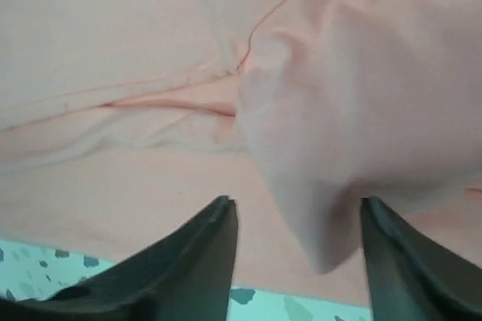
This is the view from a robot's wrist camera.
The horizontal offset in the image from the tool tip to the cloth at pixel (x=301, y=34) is 1 mm right.
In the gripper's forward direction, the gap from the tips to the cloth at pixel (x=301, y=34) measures 77 mm.
